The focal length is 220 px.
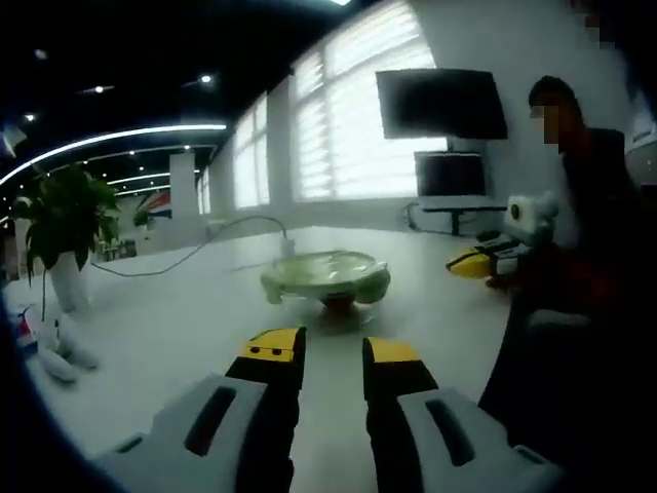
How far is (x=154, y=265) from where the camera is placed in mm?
587

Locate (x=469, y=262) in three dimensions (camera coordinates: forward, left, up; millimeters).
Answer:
(249, -178, -32)

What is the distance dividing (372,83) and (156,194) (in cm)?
538.9

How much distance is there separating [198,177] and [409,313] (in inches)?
255.24

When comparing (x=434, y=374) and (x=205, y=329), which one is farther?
(x=205, y=329)

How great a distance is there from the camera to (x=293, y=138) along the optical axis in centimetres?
230.8

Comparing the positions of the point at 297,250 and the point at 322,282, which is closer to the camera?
the point at 322,282

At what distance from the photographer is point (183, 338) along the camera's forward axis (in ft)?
0.706

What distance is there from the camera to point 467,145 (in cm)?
94.7

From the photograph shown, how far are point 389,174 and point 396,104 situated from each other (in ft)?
2.176

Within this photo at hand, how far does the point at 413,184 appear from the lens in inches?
53.12

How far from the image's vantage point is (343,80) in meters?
1.623

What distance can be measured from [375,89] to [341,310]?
171.0cm

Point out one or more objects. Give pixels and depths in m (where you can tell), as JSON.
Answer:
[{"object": "white tabletop", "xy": [185, 329], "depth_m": 0.238}, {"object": "potted plant", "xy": [64, 221]}, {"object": "person", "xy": [585, 257]}, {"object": "white plug", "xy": [286, 244], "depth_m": 0.655}, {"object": "green latched lid", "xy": [324, 269]}, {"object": "red tomato", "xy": [338, 300]}]

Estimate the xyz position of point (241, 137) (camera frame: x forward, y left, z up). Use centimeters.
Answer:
(353.0, 179.4, 191.5)

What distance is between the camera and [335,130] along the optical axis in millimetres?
1806

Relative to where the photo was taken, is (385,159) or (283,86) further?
(283,86)

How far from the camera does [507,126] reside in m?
0.719
